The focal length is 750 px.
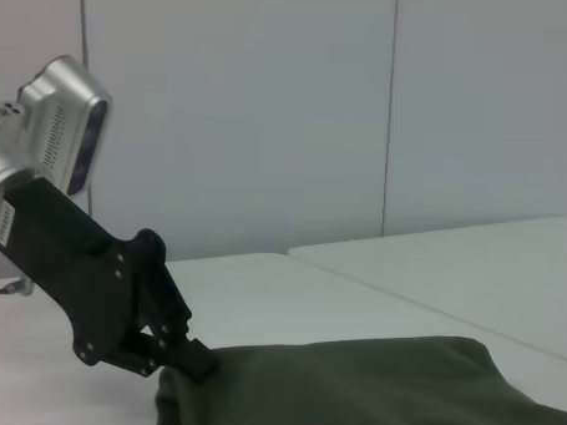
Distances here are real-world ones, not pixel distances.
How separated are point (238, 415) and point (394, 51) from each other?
644 millimetres

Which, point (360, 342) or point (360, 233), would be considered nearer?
point (360, 342)

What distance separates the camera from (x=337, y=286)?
2.403 ft

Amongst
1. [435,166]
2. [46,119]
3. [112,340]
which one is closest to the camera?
[112,340]

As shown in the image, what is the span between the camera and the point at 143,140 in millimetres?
824

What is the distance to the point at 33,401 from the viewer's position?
0.456 meters

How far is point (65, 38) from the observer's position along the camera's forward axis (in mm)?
768

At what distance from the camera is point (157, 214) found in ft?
2.776

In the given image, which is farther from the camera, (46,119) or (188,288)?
(188,288)

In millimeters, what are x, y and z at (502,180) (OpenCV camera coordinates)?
(318, -47, 1087)

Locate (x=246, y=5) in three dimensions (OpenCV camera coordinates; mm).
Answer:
(-41, -230, 852)

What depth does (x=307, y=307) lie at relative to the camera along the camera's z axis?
66.2 centimetres

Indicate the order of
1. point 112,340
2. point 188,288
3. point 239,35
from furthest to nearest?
point 239,35 → point 188,288 → point 112,340

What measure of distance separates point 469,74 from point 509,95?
80mm

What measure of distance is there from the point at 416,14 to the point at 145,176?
0.404m

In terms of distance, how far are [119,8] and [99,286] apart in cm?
43.7

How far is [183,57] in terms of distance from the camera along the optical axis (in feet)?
2.720

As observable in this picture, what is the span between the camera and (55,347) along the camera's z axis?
1.807ft

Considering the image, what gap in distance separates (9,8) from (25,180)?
0.336 meters

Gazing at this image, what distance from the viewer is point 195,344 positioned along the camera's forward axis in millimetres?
456

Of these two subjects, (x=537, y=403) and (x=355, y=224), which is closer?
(x=537, y=403)

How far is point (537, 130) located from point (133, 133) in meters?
0.601

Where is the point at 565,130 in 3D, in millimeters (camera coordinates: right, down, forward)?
(421, -123, 1123)
